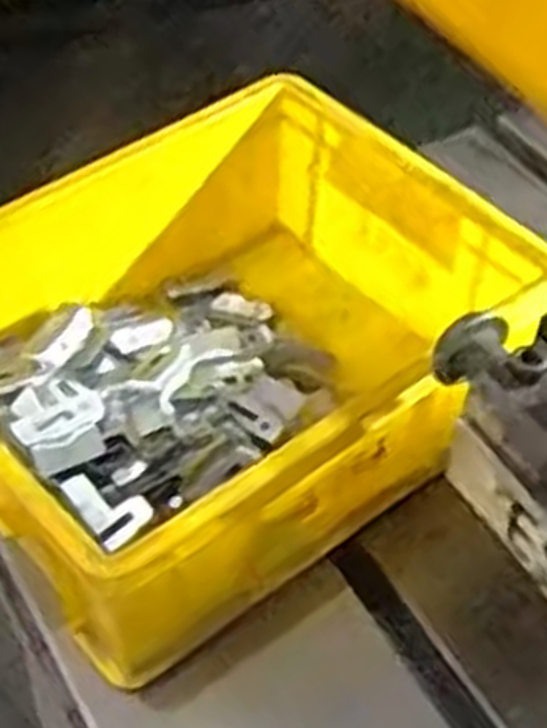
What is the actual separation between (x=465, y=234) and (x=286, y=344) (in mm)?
135

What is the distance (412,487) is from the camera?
28.70 inches

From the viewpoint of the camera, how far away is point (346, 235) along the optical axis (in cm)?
83.8

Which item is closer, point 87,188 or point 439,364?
point 439,364

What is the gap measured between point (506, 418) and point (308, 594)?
0.175 m

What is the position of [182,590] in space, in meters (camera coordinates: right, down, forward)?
(-0.050, 0.124, 0.648)

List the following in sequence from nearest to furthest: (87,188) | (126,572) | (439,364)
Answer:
(126,572) → (439,364) → (87,188)

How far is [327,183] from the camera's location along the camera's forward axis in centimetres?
83.0

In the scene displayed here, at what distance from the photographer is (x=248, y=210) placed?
89.1 cm

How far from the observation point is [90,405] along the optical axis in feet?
2.183

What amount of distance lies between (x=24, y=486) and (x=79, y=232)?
215 millimetres

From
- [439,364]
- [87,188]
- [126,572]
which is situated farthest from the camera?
[87,188]

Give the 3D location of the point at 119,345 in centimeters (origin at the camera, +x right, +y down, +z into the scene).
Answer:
(-9.6, -1.1, 73.4)

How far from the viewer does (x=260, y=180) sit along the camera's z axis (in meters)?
0.886

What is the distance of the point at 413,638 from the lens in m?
0.692

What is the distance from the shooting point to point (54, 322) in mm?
735

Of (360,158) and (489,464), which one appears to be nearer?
(489,464)

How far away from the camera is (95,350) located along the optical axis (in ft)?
2.347

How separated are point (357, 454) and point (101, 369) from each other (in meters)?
0.162

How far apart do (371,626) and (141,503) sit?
14.8 cm

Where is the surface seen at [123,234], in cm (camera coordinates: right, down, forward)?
(-10.0, -8.6, 78.5)

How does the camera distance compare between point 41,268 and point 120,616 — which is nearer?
point 120,616

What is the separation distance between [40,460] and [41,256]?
157mm
